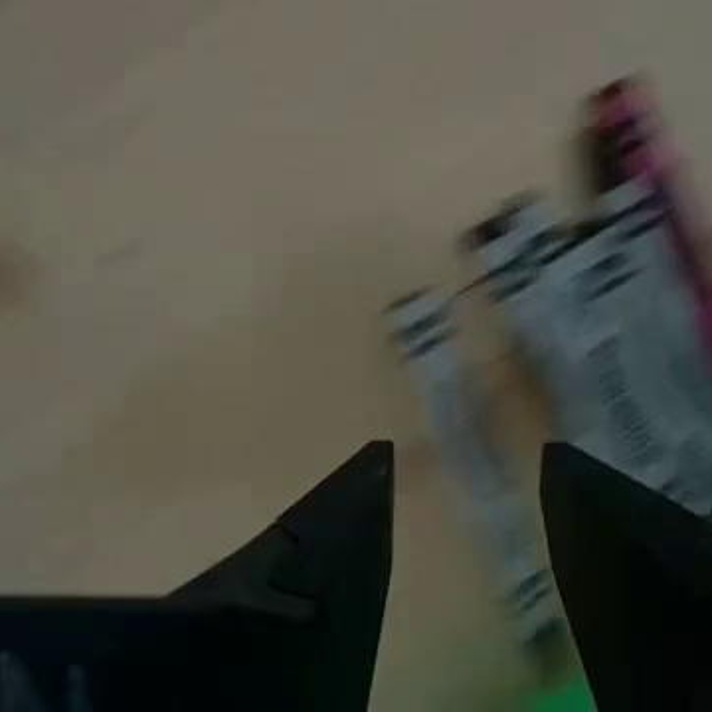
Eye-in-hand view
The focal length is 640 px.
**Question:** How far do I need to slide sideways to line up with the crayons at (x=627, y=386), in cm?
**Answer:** 4 right

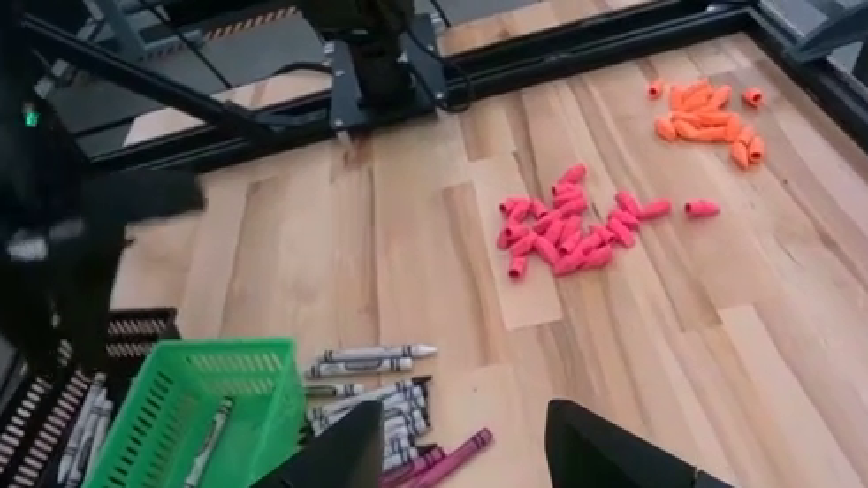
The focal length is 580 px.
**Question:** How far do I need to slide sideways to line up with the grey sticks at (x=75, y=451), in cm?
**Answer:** 26 left

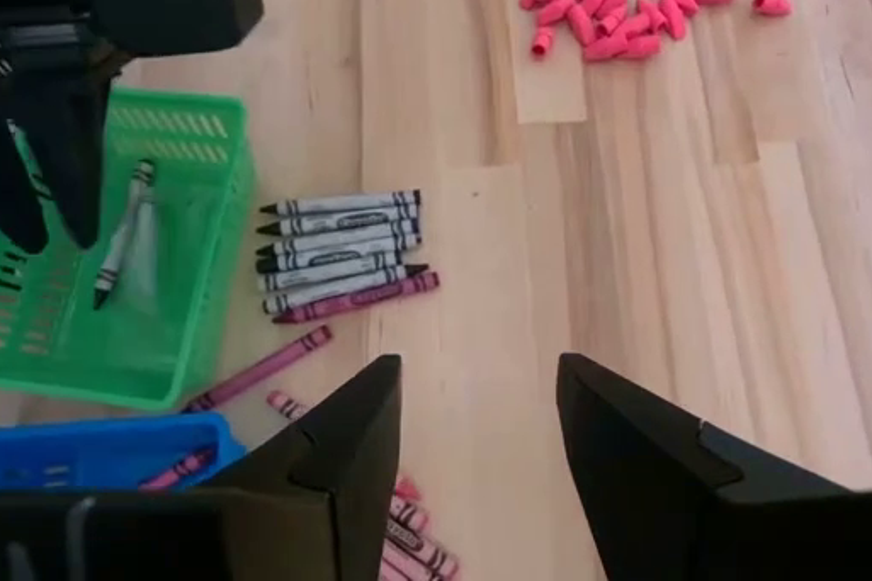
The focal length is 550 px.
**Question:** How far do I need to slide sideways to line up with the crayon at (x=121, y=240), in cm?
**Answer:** 18 left

